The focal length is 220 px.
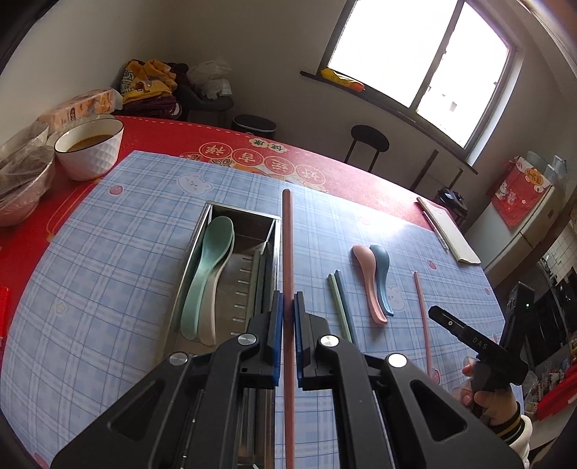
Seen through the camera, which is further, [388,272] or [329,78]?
[329,78]

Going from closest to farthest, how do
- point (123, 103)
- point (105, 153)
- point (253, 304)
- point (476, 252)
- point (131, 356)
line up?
1. point (131, 356)
2. point (253, 304)
3. point (105, 153)
4. point (123, 103)
5. point (476, 252)

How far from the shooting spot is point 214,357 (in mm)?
68

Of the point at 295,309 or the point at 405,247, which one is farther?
the point at 405,247

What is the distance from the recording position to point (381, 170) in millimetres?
1346

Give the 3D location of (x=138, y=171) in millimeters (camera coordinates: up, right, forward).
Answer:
(120, -262, 315)

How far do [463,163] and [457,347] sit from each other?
1646 millimetres

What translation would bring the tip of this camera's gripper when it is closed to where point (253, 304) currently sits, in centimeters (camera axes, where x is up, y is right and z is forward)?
(-3.4, -3.5, 9.6)

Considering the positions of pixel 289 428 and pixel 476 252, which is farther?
pixel 476 252

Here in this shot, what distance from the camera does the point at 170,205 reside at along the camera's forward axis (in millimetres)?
289

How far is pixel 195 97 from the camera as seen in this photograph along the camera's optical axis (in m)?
0.754

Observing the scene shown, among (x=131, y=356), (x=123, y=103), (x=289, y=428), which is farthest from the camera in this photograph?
(x=123, y=103)

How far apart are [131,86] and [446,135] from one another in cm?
193.0

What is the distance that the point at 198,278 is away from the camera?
8.20 inches

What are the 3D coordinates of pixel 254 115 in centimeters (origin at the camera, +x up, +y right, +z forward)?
(69.6, -18.0, 110.3)

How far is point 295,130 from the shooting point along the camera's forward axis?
117.5 centimetres

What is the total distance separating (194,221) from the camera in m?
0.284

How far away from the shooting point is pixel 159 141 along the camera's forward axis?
402mm

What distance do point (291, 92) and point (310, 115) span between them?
0.175 meters

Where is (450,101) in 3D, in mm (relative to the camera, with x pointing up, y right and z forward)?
(1013, 1203, 1046)

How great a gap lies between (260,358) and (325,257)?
0.823 ft

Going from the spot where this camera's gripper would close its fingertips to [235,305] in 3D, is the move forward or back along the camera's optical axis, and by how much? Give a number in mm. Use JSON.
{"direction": "forward", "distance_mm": 92}

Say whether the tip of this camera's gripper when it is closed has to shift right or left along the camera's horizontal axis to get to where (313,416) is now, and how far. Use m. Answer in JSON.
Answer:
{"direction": "right", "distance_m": 0.026}

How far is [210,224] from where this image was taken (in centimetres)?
25.9

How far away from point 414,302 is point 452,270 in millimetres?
215

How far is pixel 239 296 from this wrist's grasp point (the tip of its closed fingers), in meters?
0.116

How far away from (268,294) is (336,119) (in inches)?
47.86
